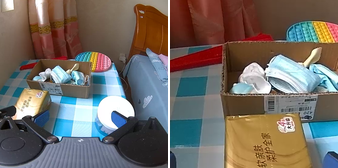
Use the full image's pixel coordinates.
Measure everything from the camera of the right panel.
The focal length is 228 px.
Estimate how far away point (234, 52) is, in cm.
41.1
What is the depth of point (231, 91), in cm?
33.5
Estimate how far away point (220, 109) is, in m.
0.38
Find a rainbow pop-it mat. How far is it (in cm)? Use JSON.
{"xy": [325, 35], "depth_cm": 55.0}
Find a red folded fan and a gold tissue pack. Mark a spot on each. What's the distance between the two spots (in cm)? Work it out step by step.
Red folded fan: at (188, 62), depth ≈ 46.5 cm
Gold tissue pack: at (270, 166), depth ≈ 23.0 cm
Difference across the image ≈ 21.1 cm
Depth difference = 46.5 - 23.0 = 23.5 cm
Total distance = √(difference across the image² + depth difference²) = √(21.1² + 23.5²) = 31.6 cm
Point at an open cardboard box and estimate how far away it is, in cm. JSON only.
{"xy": [325, 105], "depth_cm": 32.3}
